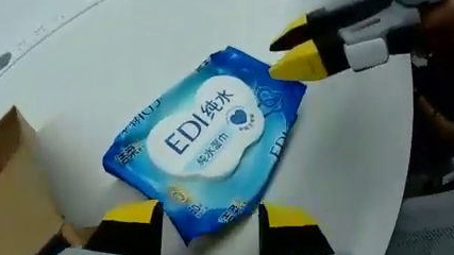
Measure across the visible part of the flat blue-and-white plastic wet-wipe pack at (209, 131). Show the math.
Physical size ~ 11.9 cm
Edges: (165, 92), (268, 184)
Size in pixels = sqrt((268 - 165)**2 + (184 - 92)**2) = 138 px
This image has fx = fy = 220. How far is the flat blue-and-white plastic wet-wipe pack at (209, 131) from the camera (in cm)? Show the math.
Depth = focal length * physical size / size in pixels = 220 * 11.9 / 138 = 19.0 cm
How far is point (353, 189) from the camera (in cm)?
19.7
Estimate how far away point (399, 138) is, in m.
0.24
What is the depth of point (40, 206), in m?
0.09
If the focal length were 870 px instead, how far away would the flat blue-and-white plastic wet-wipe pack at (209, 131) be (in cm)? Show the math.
Depth = focal length * physical size / size in pixels = 870 * 11.9 / 138 = 75.0 cm
